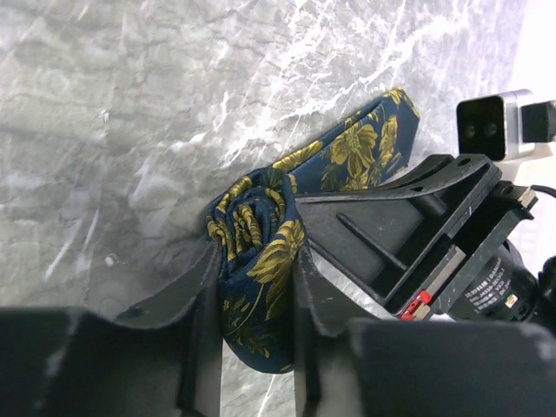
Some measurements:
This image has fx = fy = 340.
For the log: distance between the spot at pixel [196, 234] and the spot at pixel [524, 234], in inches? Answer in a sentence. A straight line from the spot at pixel [196, 234] to the spot at pixel [524, 234] would be 22.2 inches long.
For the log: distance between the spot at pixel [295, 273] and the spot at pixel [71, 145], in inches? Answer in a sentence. A straight line from the spot at pixel [295, 273] to the spot at pixel [71, 145] would be 3.7 inches long.
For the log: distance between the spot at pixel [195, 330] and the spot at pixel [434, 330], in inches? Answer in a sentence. A straight line from the spot at pixel [195, 330] to the spot at pixel [434, 330] would be 2.1 inches long.
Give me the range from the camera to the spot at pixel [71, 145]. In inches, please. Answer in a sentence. In this image, the depth of the spot at pixel [71, 145] is roughly 4.8 inches.
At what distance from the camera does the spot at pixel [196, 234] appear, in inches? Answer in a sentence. Measured from the camera, the spot at pixel [196, 234] is 6.6 inches away.
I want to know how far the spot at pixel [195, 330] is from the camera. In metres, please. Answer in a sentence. The camera sees the spot at pixel [195, 330] at a depth of 0.074 metres.
